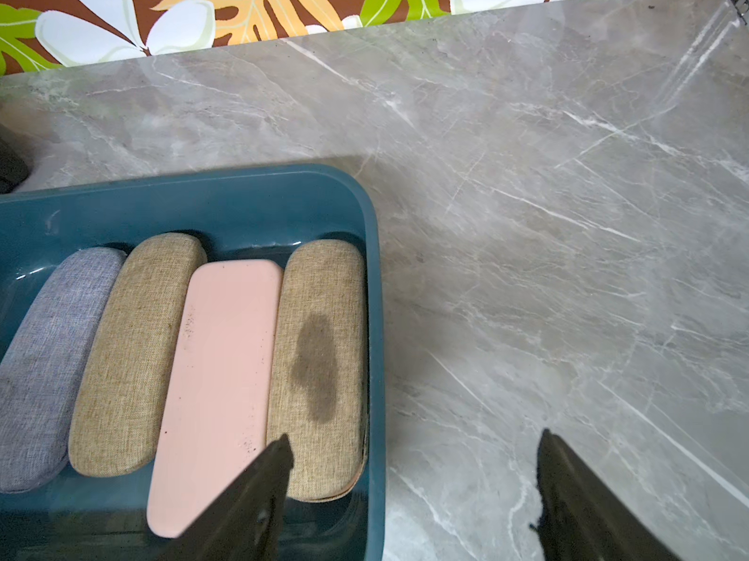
Query: gripper has to go right for the blue case at column 252, row 213? Yes or no?
Result: No
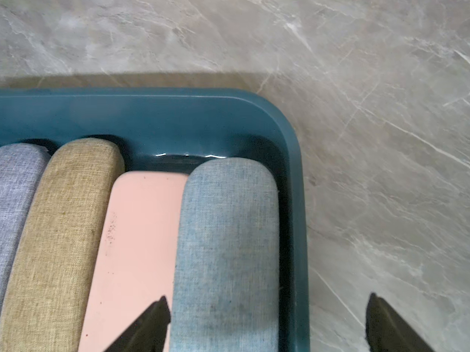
Query: gripper has to go right for the dark teal storage box at column 163, row 125? Yes or no?
Result: No
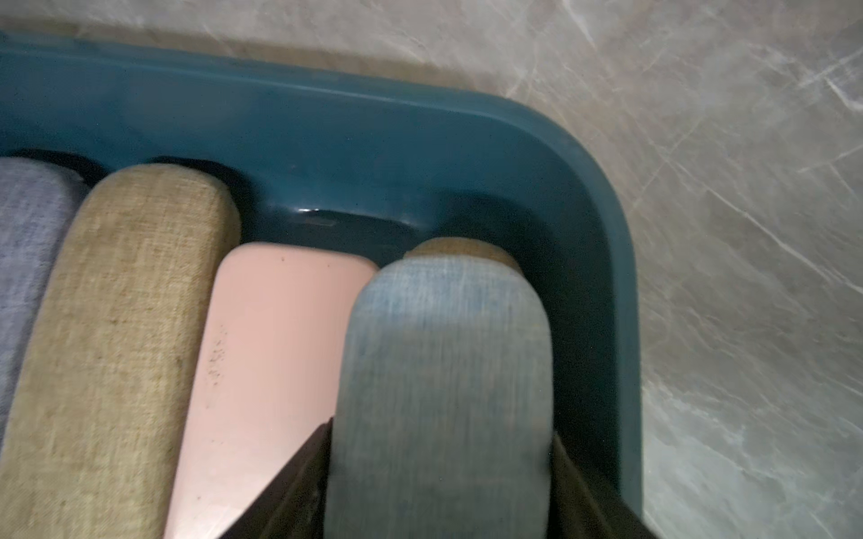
Query: gripper has to go right for the dark teal storage box at column 366, row 165? Yes or no?
Result: No
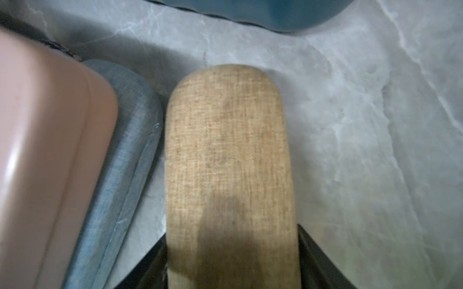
Query: gripper has to go right for the pink case at column 58, row 101? Yes or no?
Result: No
